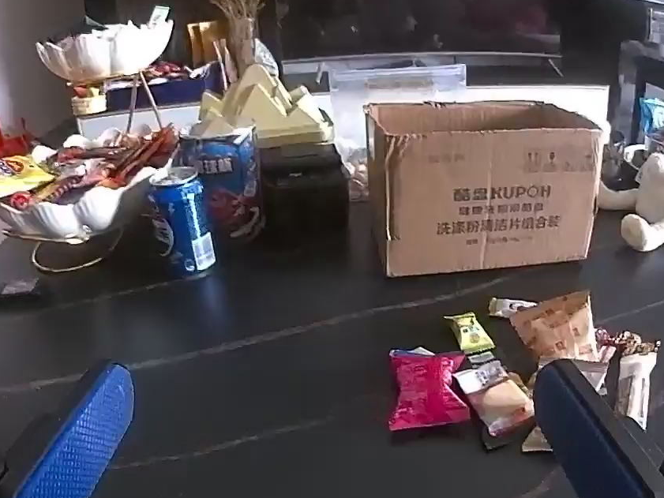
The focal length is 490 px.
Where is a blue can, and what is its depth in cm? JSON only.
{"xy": [178, 210], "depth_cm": 47.8}
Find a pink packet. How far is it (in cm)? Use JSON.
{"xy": [428, 402], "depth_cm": 31.6}
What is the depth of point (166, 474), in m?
0.288
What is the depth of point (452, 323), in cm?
41.1
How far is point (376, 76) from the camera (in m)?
0.664
